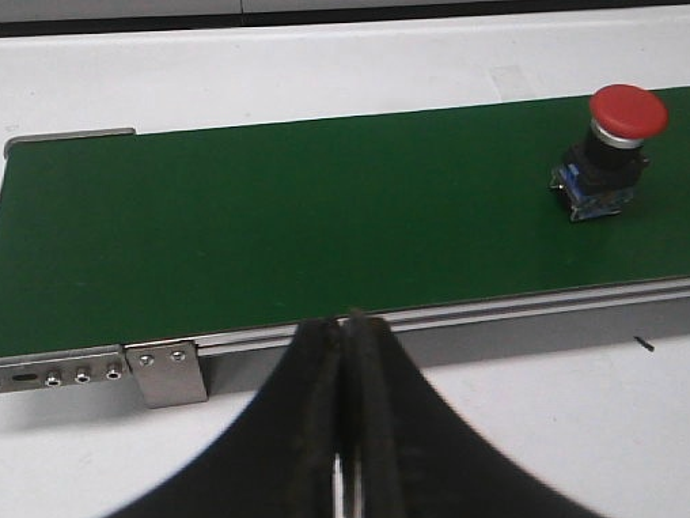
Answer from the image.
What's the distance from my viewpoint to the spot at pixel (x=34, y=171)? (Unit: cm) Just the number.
39.3

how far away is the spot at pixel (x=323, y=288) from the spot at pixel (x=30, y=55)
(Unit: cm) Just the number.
37.4

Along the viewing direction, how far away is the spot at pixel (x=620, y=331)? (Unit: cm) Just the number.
42.5

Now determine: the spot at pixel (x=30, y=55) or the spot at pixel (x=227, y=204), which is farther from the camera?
spot at pixel (x=30, y=55)

